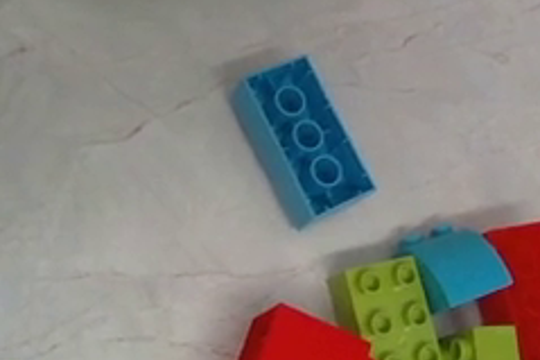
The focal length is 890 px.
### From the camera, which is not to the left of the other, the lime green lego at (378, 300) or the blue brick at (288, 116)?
the lime green lego

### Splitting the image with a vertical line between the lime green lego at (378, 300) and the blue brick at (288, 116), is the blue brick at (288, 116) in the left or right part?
left

